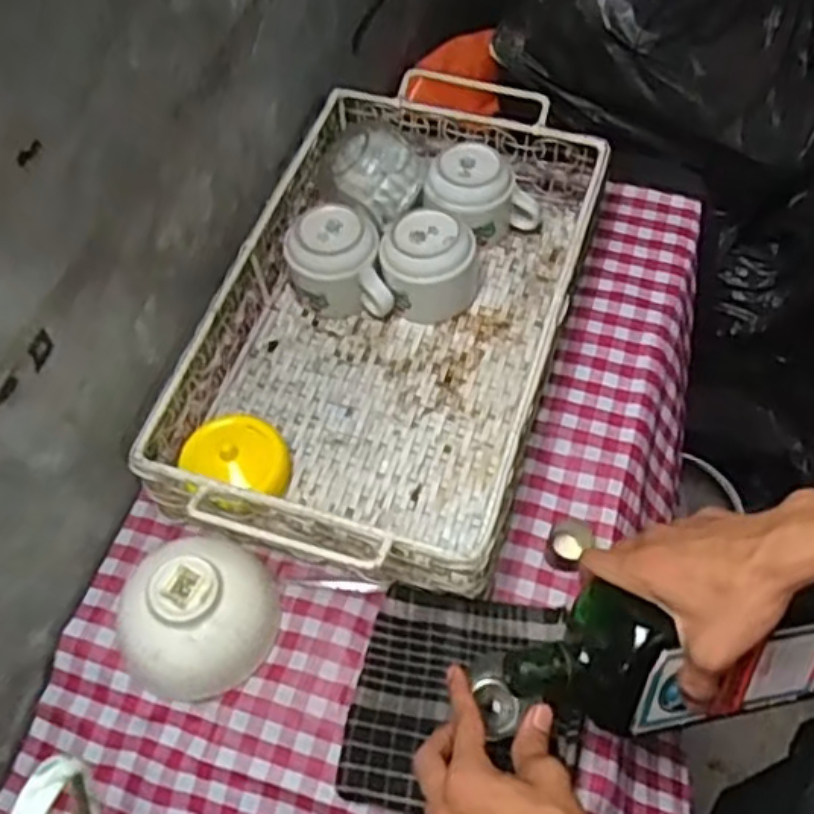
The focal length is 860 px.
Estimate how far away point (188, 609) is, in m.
0.55
